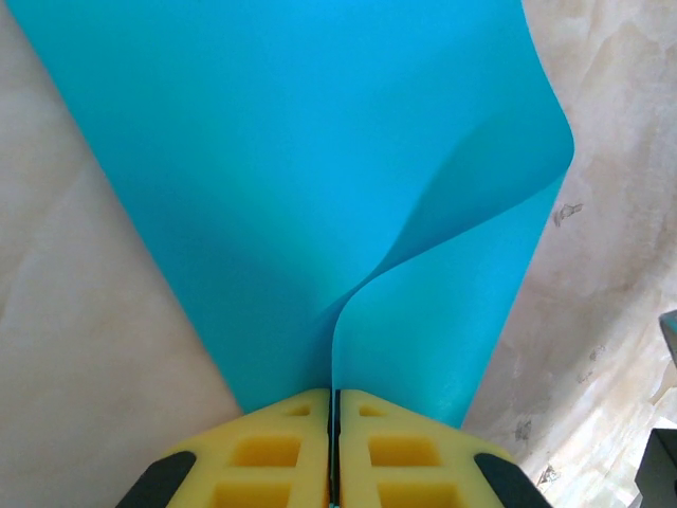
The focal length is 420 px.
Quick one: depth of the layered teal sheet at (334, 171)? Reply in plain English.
Somewhere near 7.9 centimetres.
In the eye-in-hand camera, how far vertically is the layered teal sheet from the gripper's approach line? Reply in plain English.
You need 5.2 centimetres up.
